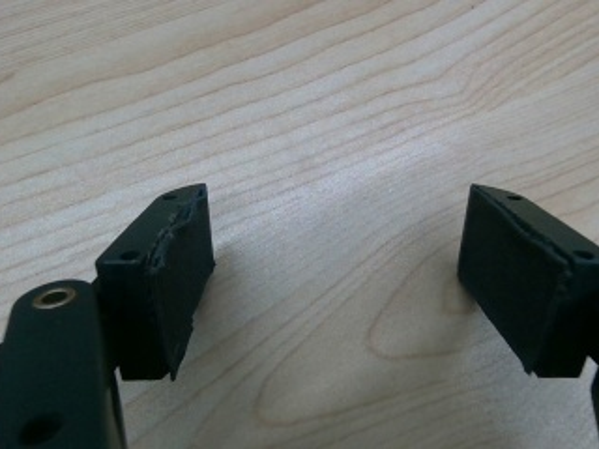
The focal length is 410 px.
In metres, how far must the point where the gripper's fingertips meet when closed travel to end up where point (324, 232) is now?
0.007

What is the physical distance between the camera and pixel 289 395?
0.304ft

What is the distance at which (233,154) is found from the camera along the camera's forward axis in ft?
0.399

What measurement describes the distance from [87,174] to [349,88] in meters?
0.085

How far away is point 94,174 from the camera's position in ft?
0.390

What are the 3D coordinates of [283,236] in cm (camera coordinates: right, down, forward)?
(-0.4, 0.3, 11.0)

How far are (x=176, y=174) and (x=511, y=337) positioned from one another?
0.310ft

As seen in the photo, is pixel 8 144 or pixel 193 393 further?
pixel 8 144

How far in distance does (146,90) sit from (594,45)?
157mm

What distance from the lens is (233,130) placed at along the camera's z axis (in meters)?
0.126

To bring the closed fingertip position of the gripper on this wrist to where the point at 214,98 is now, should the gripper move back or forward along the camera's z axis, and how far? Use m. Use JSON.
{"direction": "forward", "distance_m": 0.024}

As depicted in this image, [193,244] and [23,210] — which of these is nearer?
[193,244]

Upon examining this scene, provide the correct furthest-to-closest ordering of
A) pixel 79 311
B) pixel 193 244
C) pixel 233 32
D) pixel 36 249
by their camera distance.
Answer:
pixel 233 32 > pixel 36 249 > pixel 193 244 > pixel 79 311

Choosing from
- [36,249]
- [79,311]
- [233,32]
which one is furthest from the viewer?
[233,32]

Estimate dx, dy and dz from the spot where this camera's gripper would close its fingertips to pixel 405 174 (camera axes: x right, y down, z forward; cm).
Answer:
(2.3, -1.0, 1.1)

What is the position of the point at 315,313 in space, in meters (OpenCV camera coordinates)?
(0.004, 0.022, 0.101)

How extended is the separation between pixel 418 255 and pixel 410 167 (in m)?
0.028

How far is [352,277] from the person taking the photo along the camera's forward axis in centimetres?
10.5

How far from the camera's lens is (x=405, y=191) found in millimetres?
116

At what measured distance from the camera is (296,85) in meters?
0.134

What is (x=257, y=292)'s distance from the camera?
0.339 ft

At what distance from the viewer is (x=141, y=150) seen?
0.123 meters

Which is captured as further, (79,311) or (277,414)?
(277,414)

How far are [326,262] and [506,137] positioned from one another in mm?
70

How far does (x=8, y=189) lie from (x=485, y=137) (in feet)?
0.464

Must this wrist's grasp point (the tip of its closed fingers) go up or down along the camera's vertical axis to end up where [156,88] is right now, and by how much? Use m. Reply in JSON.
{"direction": "up", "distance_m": 0.040}

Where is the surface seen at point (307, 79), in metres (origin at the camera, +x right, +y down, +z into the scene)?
(0.003, -0.048, 0.135)
